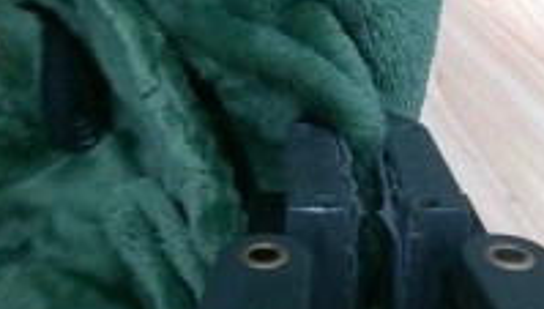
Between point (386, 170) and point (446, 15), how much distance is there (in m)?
0.184

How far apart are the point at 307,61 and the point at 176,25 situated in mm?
39

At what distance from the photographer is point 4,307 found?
0.163 m

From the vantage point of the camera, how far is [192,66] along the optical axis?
0.124 m

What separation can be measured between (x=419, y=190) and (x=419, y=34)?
0.133 ft

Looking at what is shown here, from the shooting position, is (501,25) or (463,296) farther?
(501,25)

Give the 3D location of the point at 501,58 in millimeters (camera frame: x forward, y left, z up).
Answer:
(245, -97, 41)

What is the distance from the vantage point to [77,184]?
178mm

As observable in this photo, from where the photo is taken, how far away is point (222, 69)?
0.381ft

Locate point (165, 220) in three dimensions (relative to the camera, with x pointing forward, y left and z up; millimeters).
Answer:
(136, 24, -15)

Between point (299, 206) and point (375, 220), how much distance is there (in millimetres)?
17

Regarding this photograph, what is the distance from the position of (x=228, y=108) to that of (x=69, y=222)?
0.080 m

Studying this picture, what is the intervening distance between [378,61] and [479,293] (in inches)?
1.95

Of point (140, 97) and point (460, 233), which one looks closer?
point (460, 233)

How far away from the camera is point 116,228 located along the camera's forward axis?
0.142m

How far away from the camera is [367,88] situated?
0.310ft

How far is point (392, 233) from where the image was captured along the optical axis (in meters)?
0.080

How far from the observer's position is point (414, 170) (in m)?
0.083

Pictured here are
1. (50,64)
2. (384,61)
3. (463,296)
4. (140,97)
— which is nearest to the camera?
(463,296)

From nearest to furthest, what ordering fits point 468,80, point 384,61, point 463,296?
point 463,296 < point 384,61 < point 468,80

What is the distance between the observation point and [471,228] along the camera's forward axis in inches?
2.97

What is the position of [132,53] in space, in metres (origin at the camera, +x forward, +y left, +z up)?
(0.124, 0.029, 0.021)

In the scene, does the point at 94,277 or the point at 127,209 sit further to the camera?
the point at 94,277
